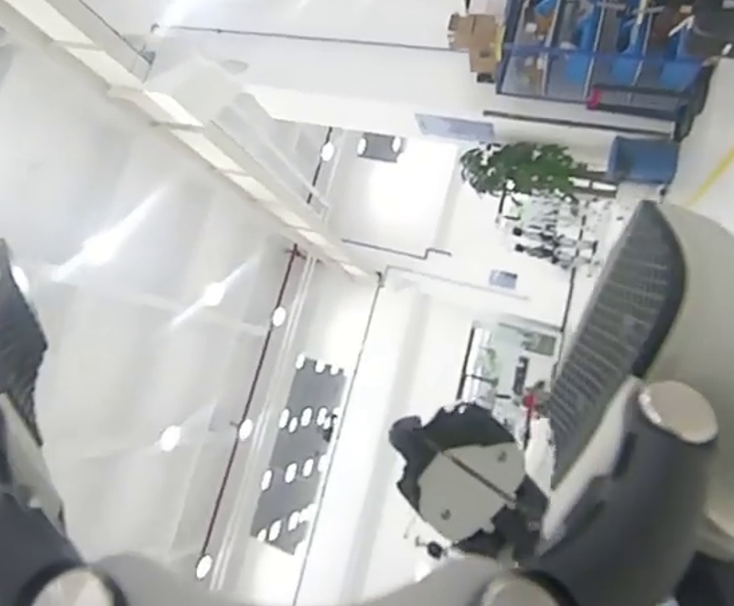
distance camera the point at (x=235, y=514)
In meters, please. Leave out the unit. 8.272
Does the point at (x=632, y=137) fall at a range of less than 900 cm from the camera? Yep.
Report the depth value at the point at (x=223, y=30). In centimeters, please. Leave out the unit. 600.6
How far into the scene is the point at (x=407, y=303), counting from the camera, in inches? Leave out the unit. 333.8
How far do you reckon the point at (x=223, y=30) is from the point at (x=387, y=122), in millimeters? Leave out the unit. 2103
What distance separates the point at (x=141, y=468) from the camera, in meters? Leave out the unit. 6.804
